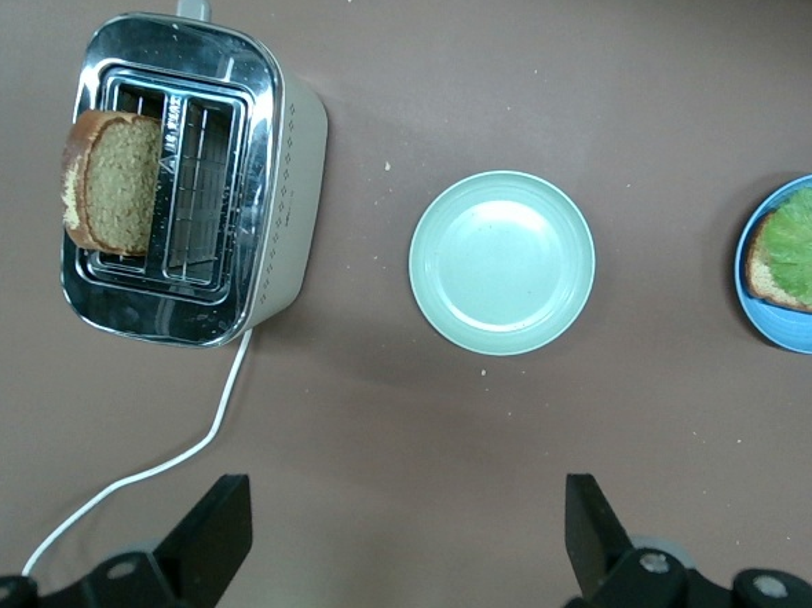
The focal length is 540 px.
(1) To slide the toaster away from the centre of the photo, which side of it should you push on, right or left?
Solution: right
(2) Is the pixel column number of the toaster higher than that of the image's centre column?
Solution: no
